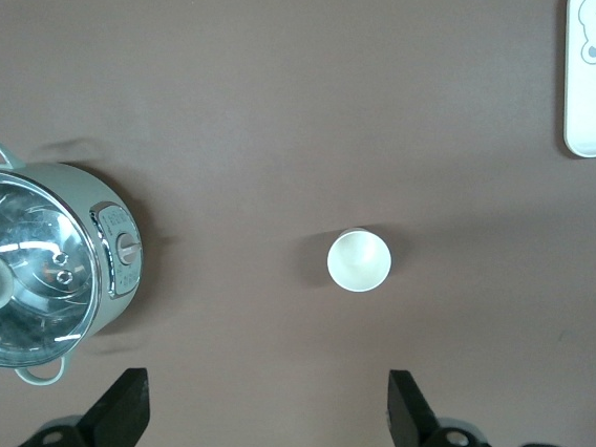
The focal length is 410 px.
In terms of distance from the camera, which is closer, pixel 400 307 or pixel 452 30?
pixel 452 30

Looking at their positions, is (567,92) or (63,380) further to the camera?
(63,380)

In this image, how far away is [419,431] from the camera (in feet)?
0.37

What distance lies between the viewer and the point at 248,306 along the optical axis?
60.3cm

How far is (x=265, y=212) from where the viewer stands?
57.8cm

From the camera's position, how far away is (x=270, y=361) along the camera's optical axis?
2.020 ft

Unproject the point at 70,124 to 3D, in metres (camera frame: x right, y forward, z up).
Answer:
(-0.319, 0.569, 0.139)

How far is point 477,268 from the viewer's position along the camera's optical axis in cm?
57.8

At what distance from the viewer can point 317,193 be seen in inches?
22.49

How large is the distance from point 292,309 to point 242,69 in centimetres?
34.2

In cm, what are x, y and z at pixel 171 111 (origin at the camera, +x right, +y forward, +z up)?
(-17.4, 56.0, 15.3)

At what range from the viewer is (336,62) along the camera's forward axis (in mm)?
542

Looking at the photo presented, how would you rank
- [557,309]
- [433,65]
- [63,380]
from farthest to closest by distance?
[63,380]
[557,309]
[433,65]

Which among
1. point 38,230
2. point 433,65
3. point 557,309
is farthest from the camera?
point 557,309

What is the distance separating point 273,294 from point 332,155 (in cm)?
21.7

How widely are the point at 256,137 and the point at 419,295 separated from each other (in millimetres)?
322

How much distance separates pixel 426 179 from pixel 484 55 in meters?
0.17

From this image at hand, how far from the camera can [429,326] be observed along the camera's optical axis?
59.6 centimetres

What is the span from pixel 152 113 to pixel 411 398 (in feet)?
1.76

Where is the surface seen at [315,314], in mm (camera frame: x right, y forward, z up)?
(26, 600, -135)

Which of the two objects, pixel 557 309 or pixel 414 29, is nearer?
pixel 414 29

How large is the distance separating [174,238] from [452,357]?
17.66 inches

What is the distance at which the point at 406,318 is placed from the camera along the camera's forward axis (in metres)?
0.59
